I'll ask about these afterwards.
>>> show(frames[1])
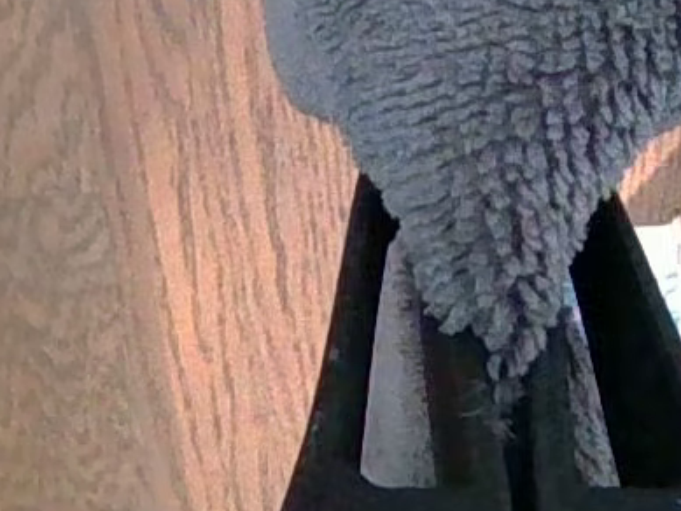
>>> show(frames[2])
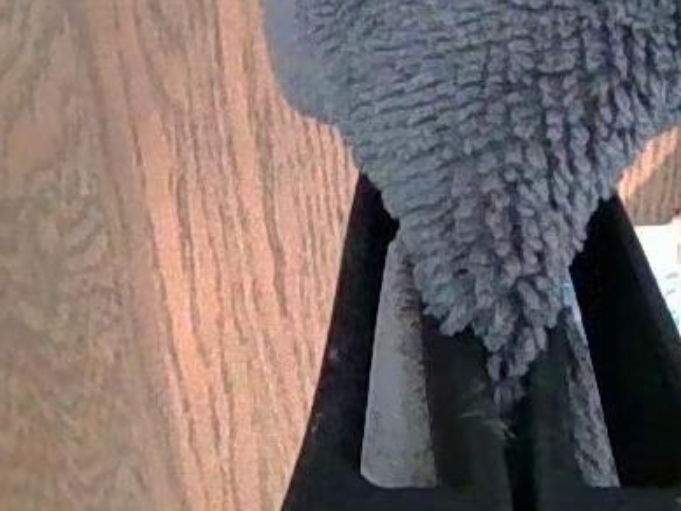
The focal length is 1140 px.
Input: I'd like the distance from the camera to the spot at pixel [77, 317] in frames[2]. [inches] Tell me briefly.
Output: 20.6 inches.
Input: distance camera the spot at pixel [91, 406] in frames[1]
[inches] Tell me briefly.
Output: Depth: 21.5 inches.
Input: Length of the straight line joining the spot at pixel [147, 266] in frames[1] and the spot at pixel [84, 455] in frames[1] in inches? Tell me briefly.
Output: 4.3 inches or so.
